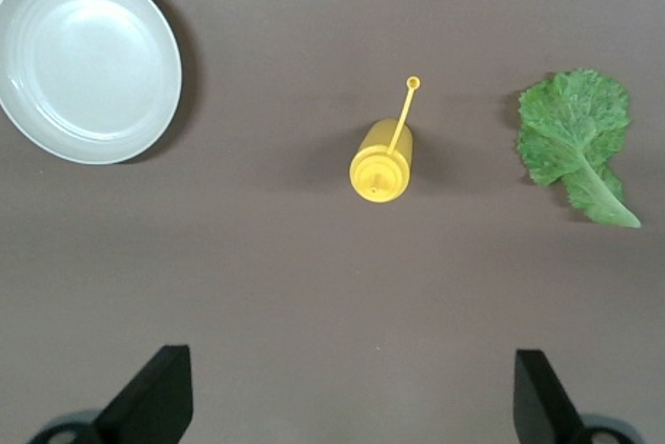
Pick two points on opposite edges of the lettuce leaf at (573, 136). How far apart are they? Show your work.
True span ≈ 14.3 cm
Edges: (568, 71), (580, 212)
Span in pixels = √((580 − 568)² + (212 − 71)²) = 142 px
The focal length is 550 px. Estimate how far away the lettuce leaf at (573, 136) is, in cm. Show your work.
Distance = focal length × true span / span in pixels = 550 × 14.3 / 142 = 55.4 cm
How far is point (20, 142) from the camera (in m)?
0.59
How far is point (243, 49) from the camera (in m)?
0.56
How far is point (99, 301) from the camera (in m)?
0.63
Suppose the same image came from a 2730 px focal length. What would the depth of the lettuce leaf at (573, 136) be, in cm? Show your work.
Distance = focal length × true span / span in pixels = 2730 × 14.3 / 142 = 274.9 cm
